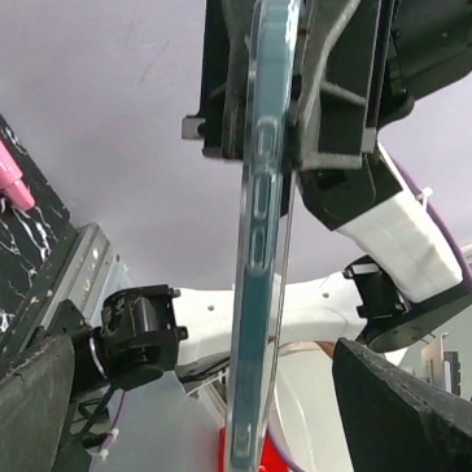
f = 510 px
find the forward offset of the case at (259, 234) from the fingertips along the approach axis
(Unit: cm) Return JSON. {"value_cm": 1.8}
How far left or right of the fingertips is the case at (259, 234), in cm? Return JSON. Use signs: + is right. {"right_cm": 1.6}
